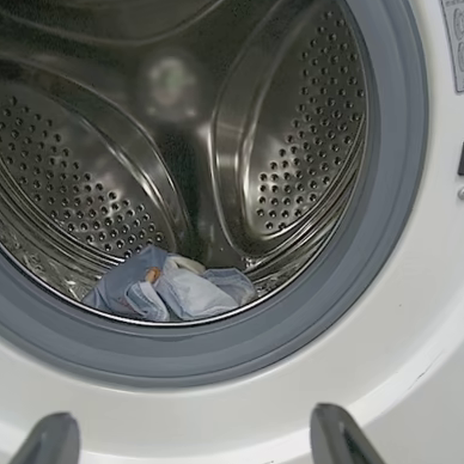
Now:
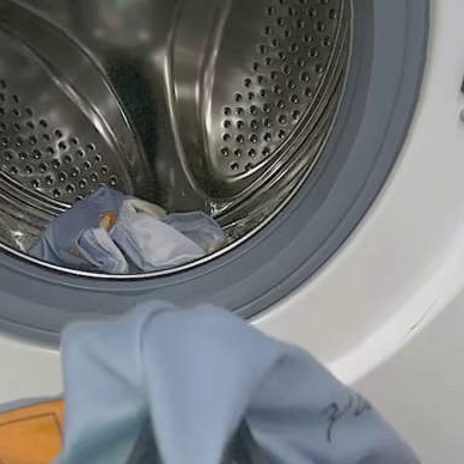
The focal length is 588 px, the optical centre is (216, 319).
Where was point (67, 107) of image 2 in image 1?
[120, 172]
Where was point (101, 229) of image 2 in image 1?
[146, 282]
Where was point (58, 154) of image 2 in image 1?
[110, 213]
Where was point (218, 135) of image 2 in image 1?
[254, 198]
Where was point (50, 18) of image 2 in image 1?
[108, 96]
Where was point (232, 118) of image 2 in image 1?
[268, 184]
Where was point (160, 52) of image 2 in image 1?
[205, 126]
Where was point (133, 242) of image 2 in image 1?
[174, 294]
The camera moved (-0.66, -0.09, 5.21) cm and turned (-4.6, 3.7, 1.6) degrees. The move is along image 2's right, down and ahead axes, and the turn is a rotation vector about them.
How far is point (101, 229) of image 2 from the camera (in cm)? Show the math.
Match in image 1: (146, 282)
Lens distortion: small
Corrected for the turn = (146, 282) rotated by (4.6, -3.7, -1.6) degrees = (105, 236)
Parallax in y = 236 - 229 = 7 px, too small to triangulate
Estimated depth ≈ 45.5 cm
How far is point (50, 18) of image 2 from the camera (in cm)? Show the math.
Match in image 1: (108, 96)
Lens distortion: too large to triangulate
Estimated depth ≈ 55.2 cm
